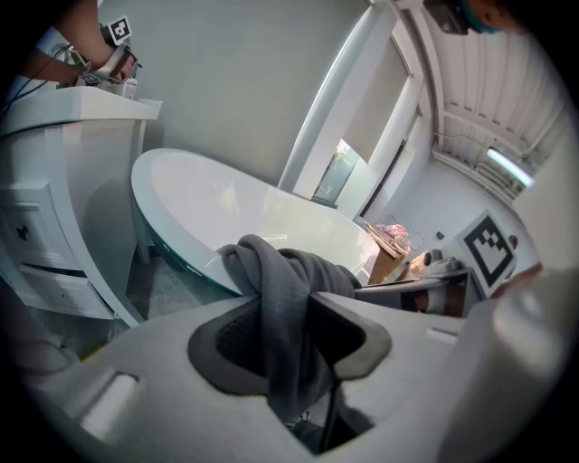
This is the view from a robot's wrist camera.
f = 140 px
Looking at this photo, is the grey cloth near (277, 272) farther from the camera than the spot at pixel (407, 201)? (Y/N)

N

